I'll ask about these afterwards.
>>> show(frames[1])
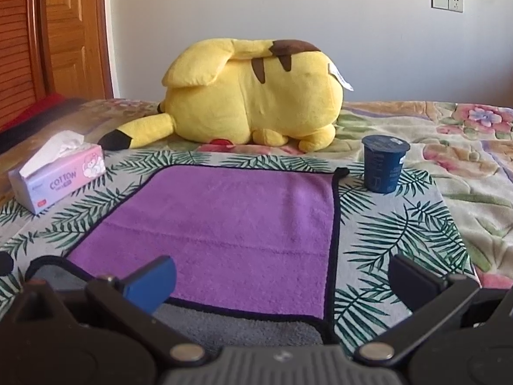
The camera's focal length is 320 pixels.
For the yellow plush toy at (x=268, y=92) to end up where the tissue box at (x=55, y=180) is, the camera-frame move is 0.303 m to the left, 0.169 m down and 0.217 m back.
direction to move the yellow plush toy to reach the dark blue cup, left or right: right
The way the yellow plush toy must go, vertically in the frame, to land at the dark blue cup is down.
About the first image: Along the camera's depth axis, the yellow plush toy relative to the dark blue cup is farther.
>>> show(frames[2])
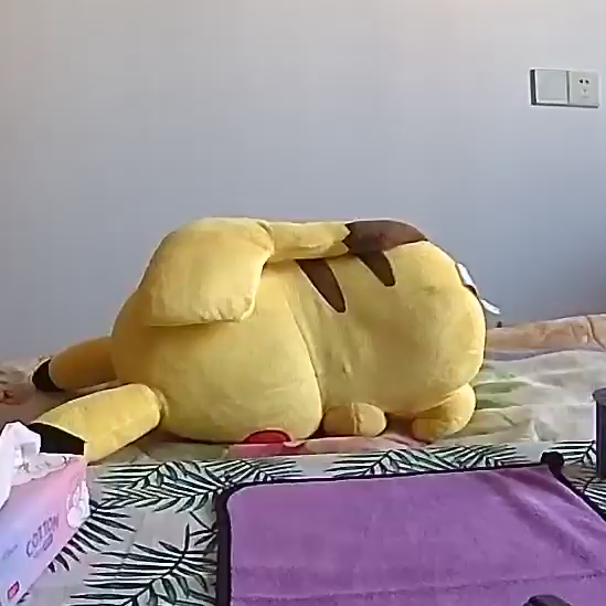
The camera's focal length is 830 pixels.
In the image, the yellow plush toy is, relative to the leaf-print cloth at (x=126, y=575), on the right.
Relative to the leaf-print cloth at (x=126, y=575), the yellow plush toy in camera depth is farther.
